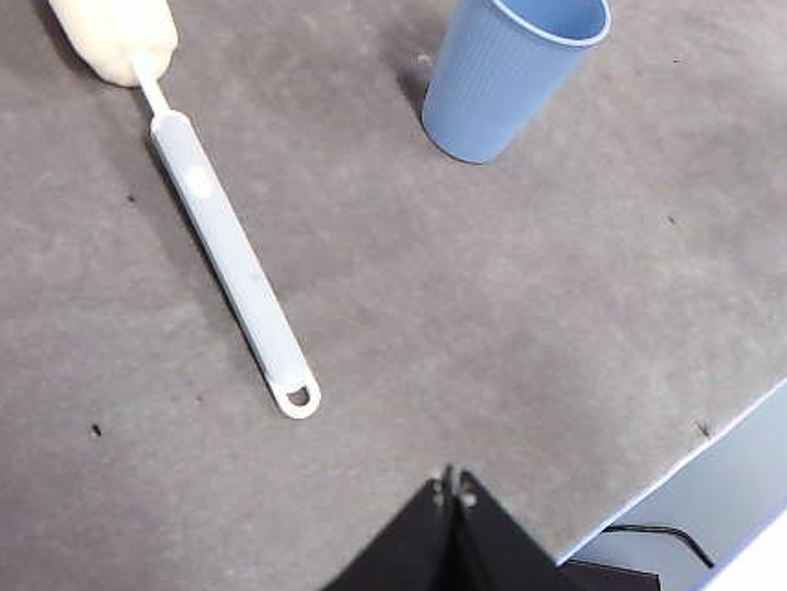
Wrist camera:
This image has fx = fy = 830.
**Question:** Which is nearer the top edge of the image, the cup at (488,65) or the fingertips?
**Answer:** The cup at (488,65) is nearer the top of the image than the fingertips.

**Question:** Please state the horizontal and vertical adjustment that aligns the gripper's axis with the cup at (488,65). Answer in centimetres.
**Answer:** To center the cup at (488,65) on the tool axis, the gripper moves 1.9 cm right and 5.0 cm up.

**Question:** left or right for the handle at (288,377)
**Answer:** I'd say left.

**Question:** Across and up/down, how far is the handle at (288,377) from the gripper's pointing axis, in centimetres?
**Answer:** The gripper should go 7.3 cm left and 7.8 cm down.

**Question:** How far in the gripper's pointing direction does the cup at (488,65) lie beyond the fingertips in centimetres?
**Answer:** Roughly 33.8 cm.

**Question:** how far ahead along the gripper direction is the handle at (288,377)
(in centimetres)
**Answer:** 22.8 cm or so.

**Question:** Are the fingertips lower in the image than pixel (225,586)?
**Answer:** No.

